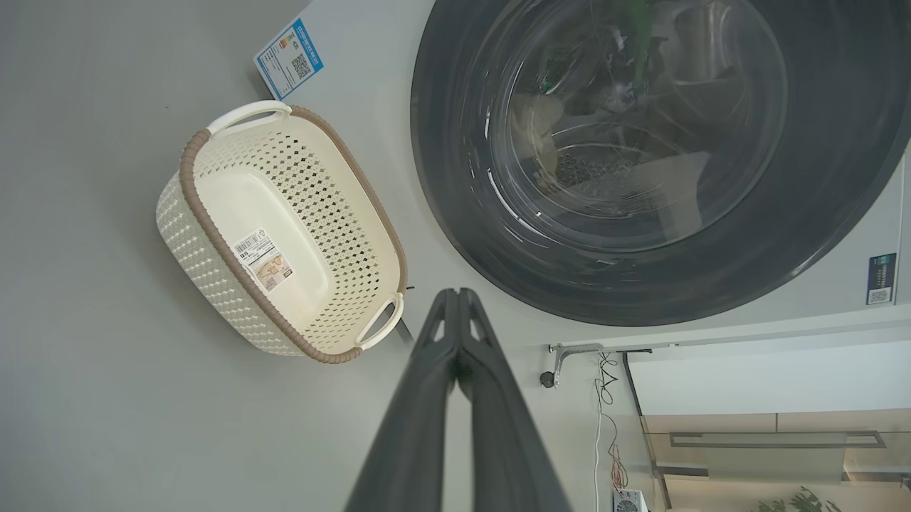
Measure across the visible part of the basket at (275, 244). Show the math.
Real size ≈ 24.0 cm
Edge pixels: (203, 293), (368, 183)
Apparent size = √((368 − 203)² + (293 − 183)²) = 198 px
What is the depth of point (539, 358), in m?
1.37
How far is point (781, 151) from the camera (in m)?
0.35
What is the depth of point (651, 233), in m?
0.44
